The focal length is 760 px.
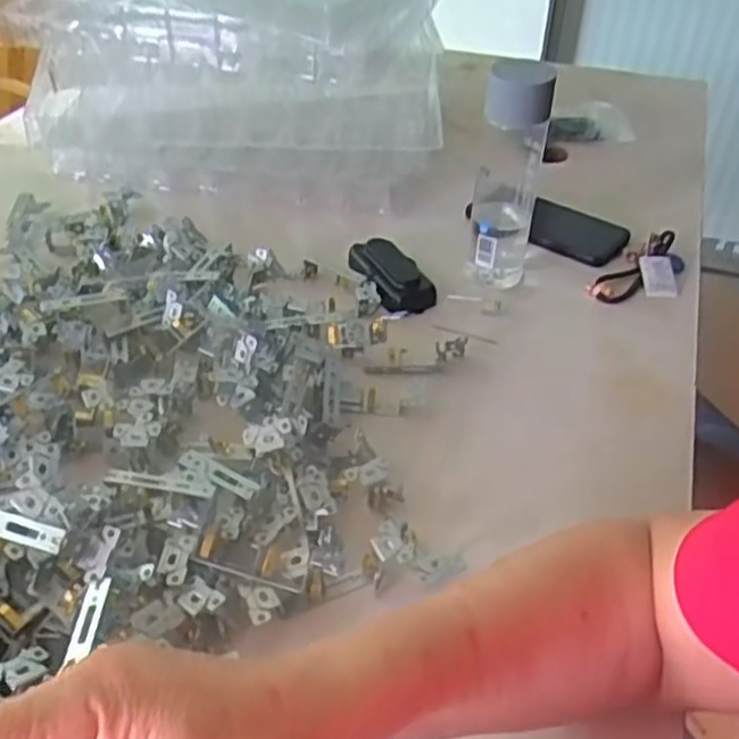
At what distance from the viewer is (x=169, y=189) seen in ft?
2.96

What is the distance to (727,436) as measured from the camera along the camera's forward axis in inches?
42.68

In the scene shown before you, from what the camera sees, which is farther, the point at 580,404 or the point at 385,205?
the point at 385,205

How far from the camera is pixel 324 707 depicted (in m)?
0.26

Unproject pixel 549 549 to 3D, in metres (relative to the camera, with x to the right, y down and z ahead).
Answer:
(0.090, 0.090, 0.378)

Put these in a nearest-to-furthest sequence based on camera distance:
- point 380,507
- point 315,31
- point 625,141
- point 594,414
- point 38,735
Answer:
point 38,735
point 380,507
point 594,414
point 315,31
point 625,141

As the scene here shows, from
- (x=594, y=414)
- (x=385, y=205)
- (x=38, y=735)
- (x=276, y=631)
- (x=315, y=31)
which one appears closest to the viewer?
(x=38, y=735)

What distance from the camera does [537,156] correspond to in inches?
27.36

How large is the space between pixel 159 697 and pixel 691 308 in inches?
24.70

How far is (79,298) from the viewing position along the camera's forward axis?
24.96 inches

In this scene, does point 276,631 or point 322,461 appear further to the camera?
point 322,461

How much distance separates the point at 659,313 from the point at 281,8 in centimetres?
45.1

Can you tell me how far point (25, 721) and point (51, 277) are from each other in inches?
22.15

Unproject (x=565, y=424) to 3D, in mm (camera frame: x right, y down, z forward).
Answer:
(159, 45, 617)

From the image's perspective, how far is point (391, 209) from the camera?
849mm

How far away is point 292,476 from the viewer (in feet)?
1.71

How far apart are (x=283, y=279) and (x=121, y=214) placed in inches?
8.81

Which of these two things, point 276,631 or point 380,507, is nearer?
point 276,631

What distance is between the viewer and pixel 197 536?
45.8 cm

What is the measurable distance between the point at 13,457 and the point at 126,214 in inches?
14.96

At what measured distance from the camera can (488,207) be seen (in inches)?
29.37

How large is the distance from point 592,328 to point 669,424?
127 mm

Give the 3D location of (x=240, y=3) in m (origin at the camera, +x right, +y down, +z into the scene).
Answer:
(-0.121, -0.343, 0.713)
